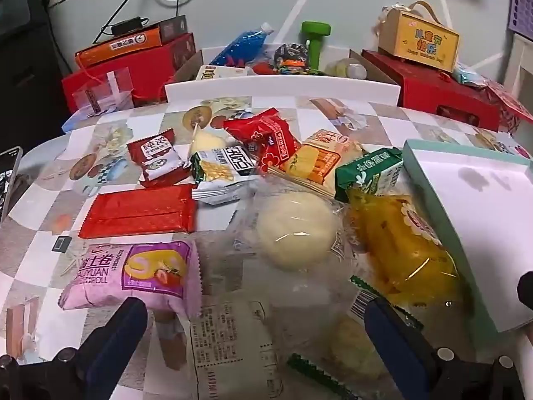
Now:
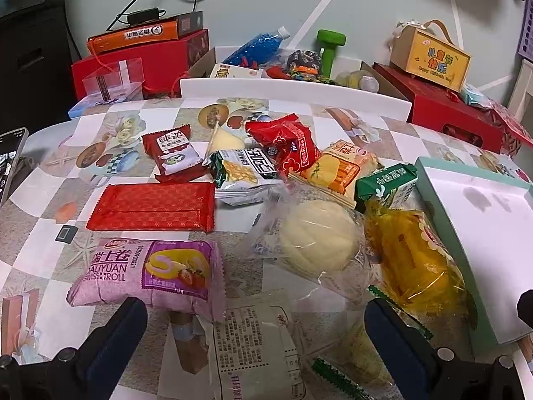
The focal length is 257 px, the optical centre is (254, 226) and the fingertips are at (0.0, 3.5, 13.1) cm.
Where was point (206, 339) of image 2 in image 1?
[185, 336]
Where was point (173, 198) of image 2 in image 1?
[156, 202]
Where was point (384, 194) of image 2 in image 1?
[366, 180]
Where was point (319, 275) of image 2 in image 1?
[298, 268]
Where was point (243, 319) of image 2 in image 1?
[218, 315]
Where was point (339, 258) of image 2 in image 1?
[315, 249]
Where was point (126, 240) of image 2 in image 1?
[110, 246]
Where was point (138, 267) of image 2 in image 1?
[118, 269]
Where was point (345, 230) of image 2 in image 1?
[321, 220]
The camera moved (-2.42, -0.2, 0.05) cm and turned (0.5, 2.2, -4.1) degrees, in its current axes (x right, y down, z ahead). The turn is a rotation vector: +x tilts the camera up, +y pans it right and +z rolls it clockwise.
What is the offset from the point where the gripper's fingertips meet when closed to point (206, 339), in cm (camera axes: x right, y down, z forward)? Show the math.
Match in image 1: (185, 336)
Lens distortion: too large to triangulate
Depth by eye ≈ 14.1 cm
Right of the camera ≈ -2.9 cm
Down from the camera ≈ 6.7 cm
Offset = (right, down, depth) − fingertips = (-2.9, 6.7, 14.1) − (0.0, 3.5, 13.1) = (-2.9, 3.2, 1.0) cm
Would closing now pinch that exact spot? no
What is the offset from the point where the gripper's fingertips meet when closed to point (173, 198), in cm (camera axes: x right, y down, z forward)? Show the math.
Match in image 1: (156, 202)
Lens distortion: too large to triangulate
Depth by eye ≈ 21.7 cm
Right of the camera ≈ -7.1 cm
Down from the camera ≈ -2.4 cm
Offset = (right, down, depth) − fingertips = (-7.1, -2.4, 21.7) − (0.0, 3.5, 13.1) = (-7.1, -5.9, 8.6) cm
Would closing now pinch that exact spot? no
